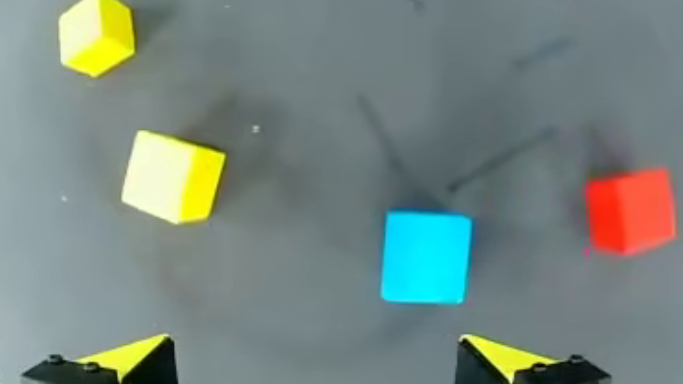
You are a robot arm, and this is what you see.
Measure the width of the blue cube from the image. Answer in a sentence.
The span of the blue cube from edge to edge is 3.2 cm.

